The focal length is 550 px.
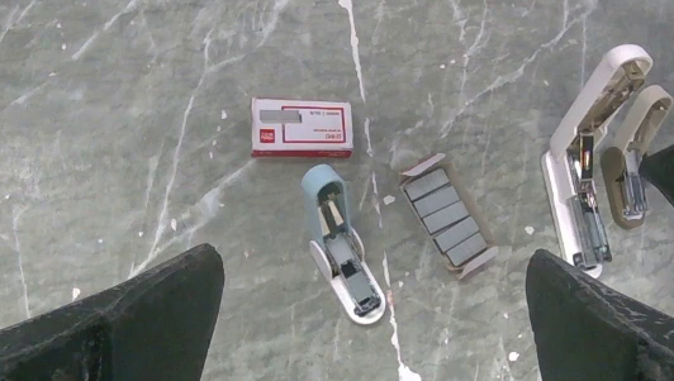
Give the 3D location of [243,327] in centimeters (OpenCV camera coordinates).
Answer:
(-5.7, 8.6, 35.0)

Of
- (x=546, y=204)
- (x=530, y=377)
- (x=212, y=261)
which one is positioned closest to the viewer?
(x=212, y=261)

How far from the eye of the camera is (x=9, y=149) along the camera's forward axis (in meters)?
0.355

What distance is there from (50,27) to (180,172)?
13.1 centimetres

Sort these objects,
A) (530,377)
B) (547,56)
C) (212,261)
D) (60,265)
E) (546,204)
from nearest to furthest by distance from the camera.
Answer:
(212,261) → (60,265) → (530,377) → (546,204) → (547,56)

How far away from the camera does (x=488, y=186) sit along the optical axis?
0.409 m

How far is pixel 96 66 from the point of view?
1.246 ft

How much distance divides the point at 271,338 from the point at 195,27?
22.3 centimetres

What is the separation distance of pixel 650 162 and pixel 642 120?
3.4 cm

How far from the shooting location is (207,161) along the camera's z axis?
0.375m

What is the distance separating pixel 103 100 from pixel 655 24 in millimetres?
480

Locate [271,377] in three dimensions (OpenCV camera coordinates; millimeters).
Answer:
(-40, 117, 345)

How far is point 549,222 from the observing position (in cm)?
41.1

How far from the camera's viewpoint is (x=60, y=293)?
338 mm

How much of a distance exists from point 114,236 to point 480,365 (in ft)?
0.834

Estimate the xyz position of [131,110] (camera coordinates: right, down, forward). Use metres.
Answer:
(-0.134, -0.053, 0.376)

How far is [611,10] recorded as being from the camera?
484 mm

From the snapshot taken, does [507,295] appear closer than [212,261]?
No

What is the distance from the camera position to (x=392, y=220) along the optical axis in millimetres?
388

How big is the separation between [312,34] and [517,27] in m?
0.179

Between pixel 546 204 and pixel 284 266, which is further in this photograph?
pixel 546 204

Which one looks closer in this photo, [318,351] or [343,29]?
[318,351]

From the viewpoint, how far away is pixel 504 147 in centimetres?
42.2
